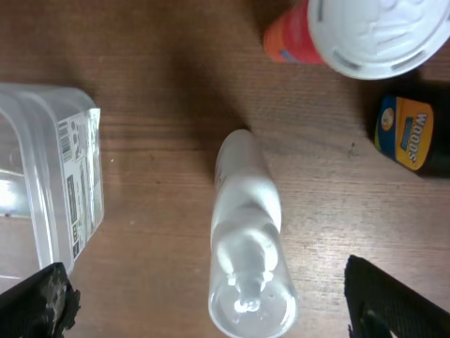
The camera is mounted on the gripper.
Question: how far from the printed label located at [406, 117] are the gripper tips right now
Answer: ~15.3 cm

Question: How far left/right must the TCP travel to sit in line with the white bottle located at [251, 290]?
Answer: 2.0 cm right

Question: How far ahead of your fingertips is the white bottle located at [251, 290], counting only the way the gripper faces?
Answer: ~0.5 cm

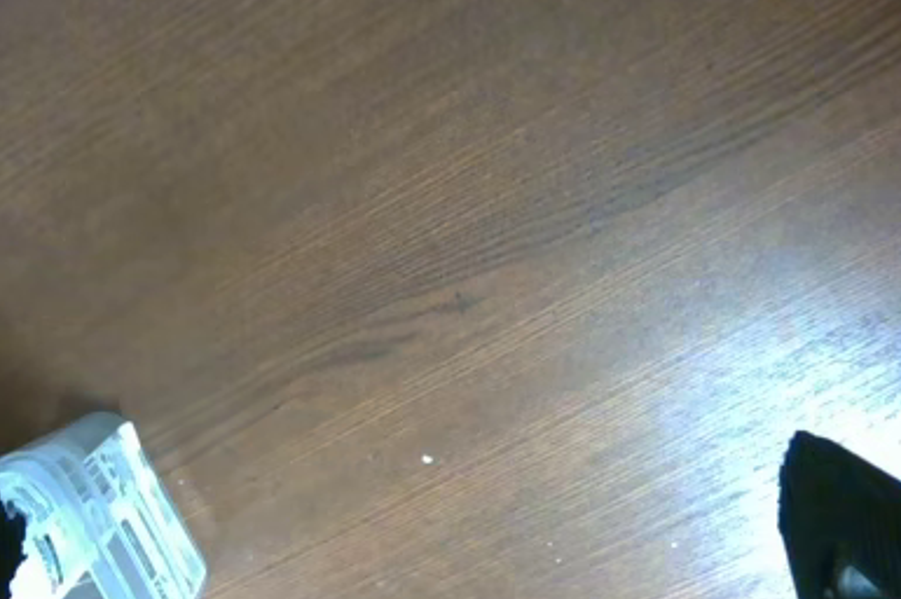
Question: how far from the container located at [113, 574] are the gripper tips right now
Answer: ~27.3 cm

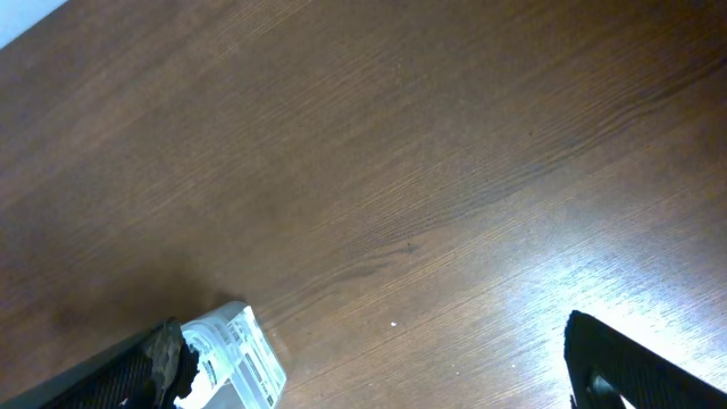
Question: how far from the container located at [241, 378] are the gripper tips right now
Answer: ~27.3 cm

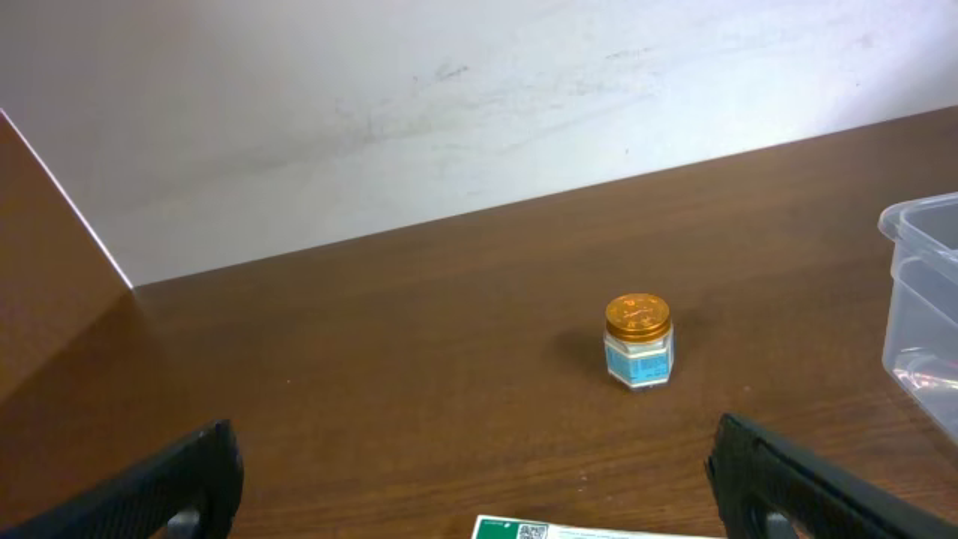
Question: how far from the small jar located at [639, 351] are the gripper tips right now
Answer: ~22.8 cm

